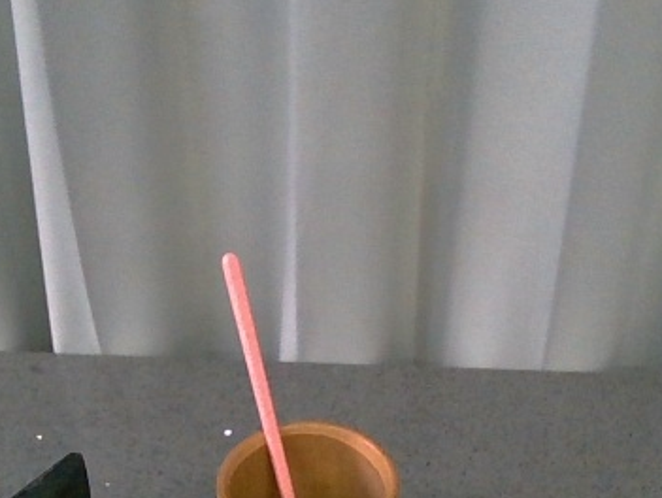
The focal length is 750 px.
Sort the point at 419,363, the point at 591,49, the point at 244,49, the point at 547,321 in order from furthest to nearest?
the point at 419,363, the point at 547,321, the point at 244,49, the point at 591,49

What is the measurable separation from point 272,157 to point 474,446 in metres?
0.27

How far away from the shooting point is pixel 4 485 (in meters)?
0.51

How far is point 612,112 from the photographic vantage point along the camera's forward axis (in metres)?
0.54

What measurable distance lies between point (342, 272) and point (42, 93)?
0.26 m

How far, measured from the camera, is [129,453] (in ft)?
1.78

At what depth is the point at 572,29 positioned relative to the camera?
51.1 cm

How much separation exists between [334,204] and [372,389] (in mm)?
156

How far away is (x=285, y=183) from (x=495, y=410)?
0.24m

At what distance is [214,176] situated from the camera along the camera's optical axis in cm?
60.7

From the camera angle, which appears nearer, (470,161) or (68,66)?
(68,66)

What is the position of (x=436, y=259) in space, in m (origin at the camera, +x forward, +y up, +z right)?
(0.626, -0.009, 0.087)

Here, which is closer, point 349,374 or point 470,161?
point 470,161

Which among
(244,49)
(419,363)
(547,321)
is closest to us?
(244,49)

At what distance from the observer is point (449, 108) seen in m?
0.57

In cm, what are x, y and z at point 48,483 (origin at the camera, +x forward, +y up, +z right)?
(8.8, -2.8, -3.4)

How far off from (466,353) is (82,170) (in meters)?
0.35

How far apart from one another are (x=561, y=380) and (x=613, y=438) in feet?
0.26

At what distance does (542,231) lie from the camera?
0.58 m

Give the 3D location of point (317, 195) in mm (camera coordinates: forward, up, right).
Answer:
(578, 40, -10)

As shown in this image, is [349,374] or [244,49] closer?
[244,49]

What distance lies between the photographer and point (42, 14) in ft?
1.66

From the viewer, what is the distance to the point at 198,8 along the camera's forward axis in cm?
54.6
